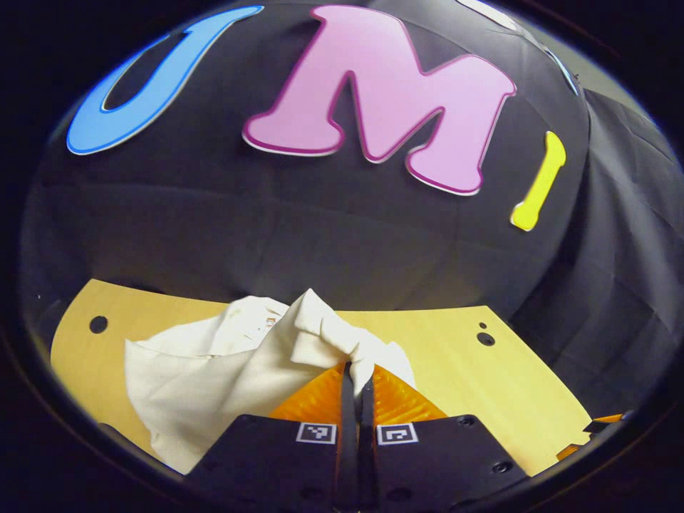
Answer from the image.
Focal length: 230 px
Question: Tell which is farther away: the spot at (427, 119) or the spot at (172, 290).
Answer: the spot at (172, 290)

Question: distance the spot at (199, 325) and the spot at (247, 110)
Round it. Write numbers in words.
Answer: fifteen inches

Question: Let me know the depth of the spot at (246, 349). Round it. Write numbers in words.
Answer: twelve inches

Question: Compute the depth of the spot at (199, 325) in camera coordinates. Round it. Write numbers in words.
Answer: thirteen inches

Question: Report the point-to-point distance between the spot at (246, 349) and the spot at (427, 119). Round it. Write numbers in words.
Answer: eighteen inches

